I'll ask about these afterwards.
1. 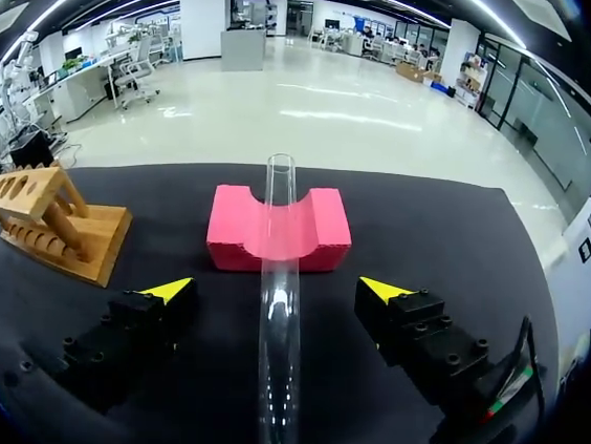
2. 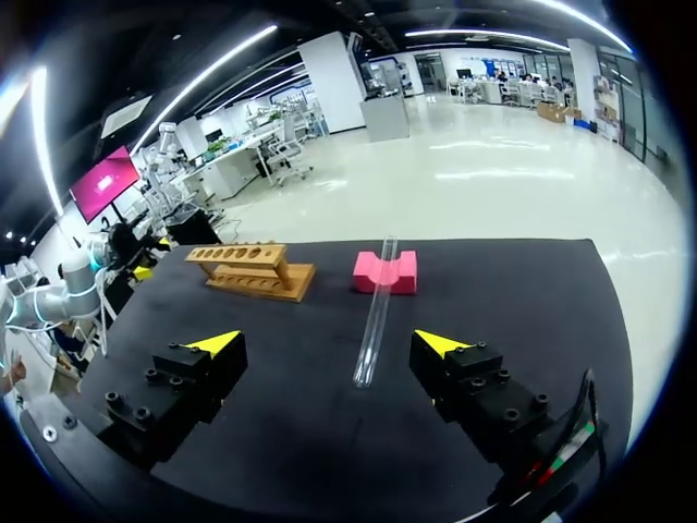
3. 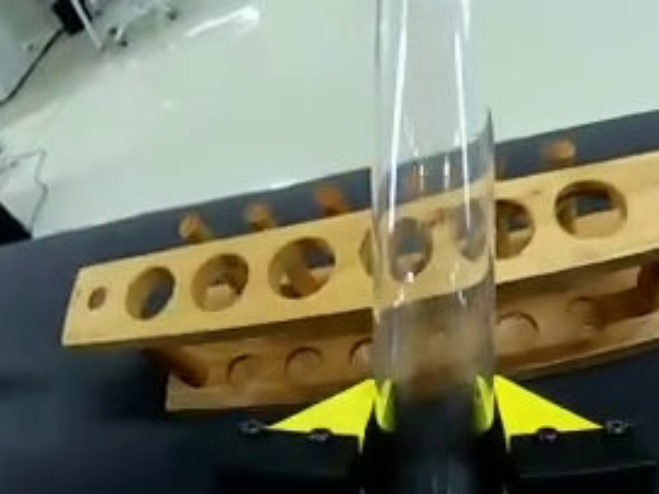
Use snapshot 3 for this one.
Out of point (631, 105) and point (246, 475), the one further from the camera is point (631, 105).
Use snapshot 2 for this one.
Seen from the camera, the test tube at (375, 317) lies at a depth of 27.4 centimetres.
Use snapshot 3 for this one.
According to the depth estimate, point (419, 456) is 9.7 centimetres from the camera.
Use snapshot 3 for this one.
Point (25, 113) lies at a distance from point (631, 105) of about 313.6 centimetres.
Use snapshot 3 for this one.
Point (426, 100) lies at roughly 9.4 centimetres from the camera.
